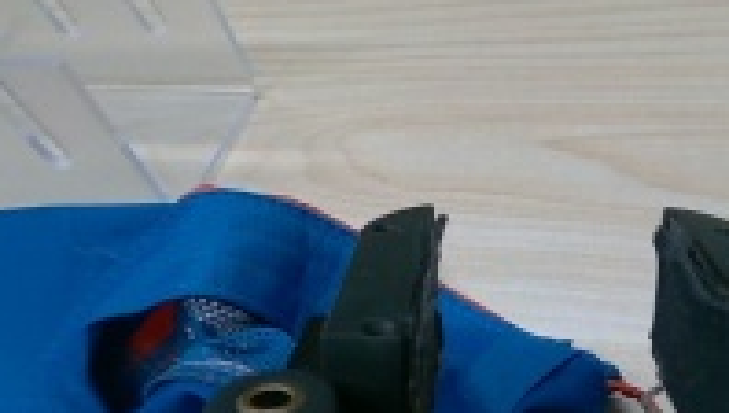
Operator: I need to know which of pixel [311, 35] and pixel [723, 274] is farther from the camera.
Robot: pixel [311, 35]
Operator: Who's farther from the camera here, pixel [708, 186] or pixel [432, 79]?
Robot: pixel [432, 79]
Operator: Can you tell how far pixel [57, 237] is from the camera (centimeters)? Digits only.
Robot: 22.9
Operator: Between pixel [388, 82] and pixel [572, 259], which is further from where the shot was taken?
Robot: pixel [388, 82]
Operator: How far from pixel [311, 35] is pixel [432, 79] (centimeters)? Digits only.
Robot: 6.4
